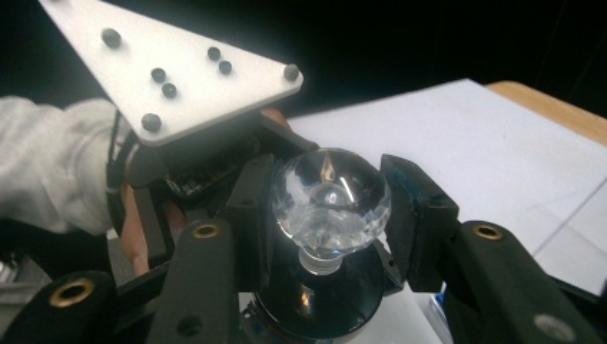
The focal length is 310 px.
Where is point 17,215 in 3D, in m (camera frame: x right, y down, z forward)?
(-0.249, 0.037, 0.270)

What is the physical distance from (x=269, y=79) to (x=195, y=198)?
0.209 ft

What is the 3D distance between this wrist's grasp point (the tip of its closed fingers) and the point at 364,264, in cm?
3.0

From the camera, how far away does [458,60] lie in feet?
4.318

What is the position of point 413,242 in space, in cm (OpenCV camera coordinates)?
(2.9, 1.8, 8.0)

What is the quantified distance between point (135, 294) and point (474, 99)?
52.9 cm

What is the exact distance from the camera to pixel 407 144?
401mm

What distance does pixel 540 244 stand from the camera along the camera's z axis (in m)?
0.266

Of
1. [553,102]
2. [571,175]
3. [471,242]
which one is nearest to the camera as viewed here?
[471,242]

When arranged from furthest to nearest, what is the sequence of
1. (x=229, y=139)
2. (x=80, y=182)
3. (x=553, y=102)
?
(x=553, y=102)
(x=80, y=182)
(x=229, y=139)

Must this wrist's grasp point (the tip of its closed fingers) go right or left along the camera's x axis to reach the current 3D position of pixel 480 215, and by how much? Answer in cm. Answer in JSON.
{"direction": "right", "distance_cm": 16.2}

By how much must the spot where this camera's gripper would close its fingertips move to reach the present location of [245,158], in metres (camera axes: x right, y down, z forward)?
(-0.036, -0.015, 0.038)

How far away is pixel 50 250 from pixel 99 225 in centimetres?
16.0

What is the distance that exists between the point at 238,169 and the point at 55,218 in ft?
0.722

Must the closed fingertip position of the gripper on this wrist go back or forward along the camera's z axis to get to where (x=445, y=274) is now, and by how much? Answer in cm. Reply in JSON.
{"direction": "back", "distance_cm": 3.8}

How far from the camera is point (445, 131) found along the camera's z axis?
41.6cm

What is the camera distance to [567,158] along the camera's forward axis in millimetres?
351

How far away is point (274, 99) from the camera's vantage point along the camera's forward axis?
115 mm

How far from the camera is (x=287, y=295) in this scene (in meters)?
0.104

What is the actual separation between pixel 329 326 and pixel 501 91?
1.884 feet

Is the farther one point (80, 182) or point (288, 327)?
point (80, 182)

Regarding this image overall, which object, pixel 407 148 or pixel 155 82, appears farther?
pixel 407 148

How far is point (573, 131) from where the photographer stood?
1.370 feet

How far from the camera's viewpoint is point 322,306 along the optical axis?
0.103m

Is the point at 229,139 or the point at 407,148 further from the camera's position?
the point at 407,148

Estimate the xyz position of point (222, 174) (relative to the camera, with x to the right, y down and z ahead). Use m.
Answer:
(-0.037, 0.001, 0.144)

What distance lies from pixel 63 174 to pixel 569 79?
1.570 m
